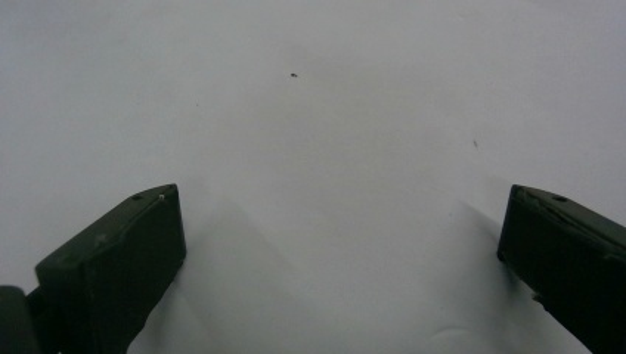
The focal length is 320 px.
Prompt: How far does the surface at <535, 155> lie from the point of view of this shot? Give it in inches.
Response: Estimated at 4.3 inches.

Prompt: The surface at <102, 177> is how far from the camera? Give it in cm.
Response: Looks like 10.7 centimetres.

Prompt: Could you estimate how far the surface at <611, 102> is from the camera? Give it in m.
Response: The surface at <611, 102> sits about 0.121 metres away.

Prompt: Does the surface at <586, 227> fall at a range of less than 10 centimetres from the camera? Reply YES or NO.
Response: YES

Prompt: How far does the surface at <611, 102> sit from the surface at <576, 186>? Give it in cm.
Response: roughly 4.4 centimetres

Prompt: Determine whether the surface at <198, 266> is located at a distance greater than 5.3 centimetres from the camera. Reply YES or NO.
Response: YES

